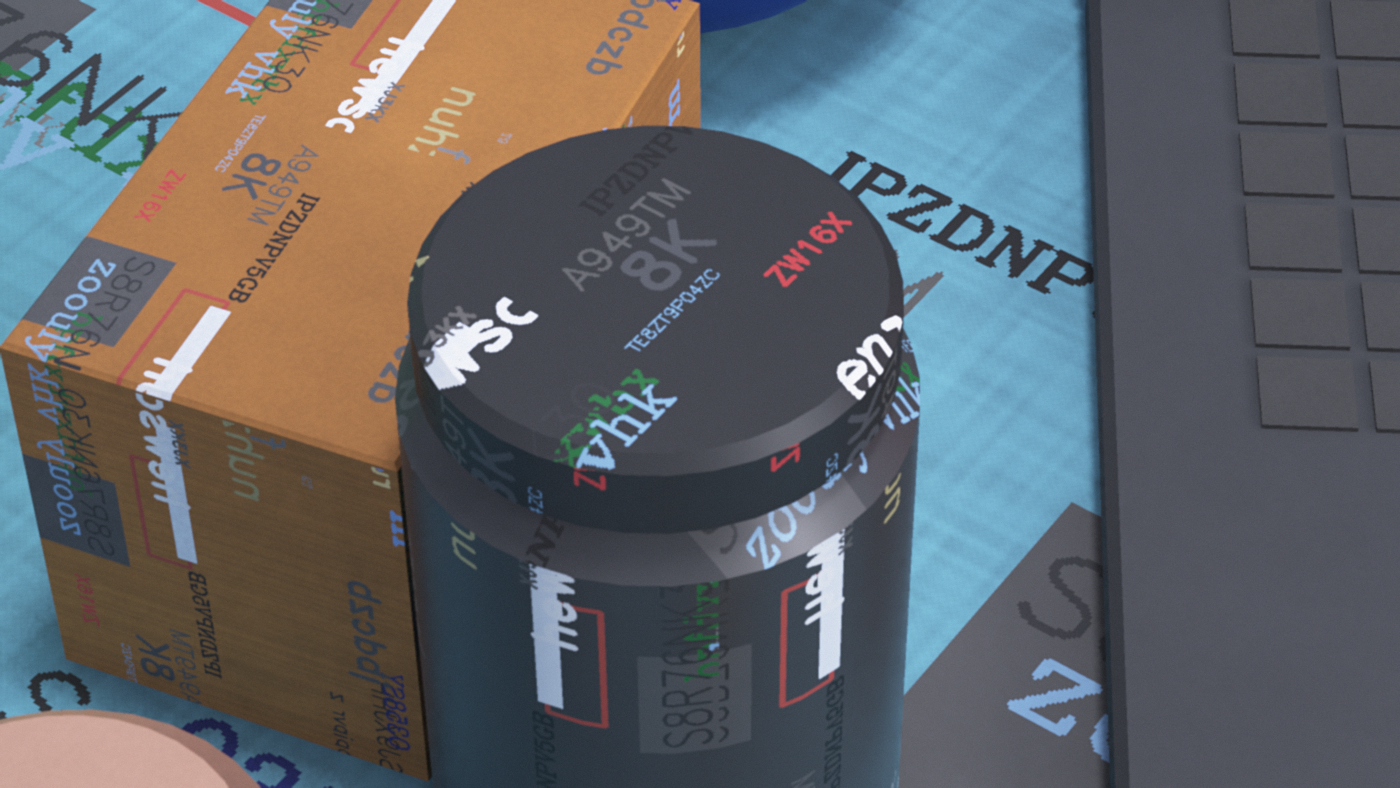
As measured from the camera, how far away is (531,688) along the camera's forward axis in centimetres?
47.3

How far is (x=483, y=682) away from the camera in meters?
0.480

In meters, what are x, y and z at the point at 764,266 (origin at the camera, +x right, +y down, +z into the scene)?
(0.009, -0.017, 0.463)

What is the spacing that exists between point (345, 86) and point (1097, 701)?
15.5cm

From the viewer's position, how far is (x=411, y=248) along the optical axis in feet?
1.729

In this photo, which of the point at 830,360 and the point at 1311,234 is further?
the point at 1311,234

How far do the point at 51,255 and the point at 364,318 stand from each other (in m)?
0.135

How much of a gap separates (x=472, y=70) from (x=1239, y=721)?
0.158m

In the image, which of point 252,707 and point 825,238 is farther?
point 252,707

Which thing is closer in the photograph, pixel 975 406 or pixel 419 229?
pixel 419 229

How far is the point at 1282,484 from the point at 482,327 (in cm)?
17.4

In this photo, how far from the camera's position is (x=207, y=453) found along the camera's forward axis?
512 mm

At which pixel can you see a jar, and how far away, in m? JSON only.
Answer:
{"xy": [660, 471], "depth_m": 0.440}

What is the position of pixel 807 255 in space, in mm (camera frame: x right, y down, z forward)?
(14, -18, 465)

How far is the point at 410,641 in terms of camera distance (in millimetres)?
524

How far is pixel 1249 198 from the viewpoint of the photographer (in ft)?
2.046

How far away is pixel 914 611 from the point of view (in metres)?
0.573

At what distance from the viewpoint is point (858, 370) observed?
0.450 metres
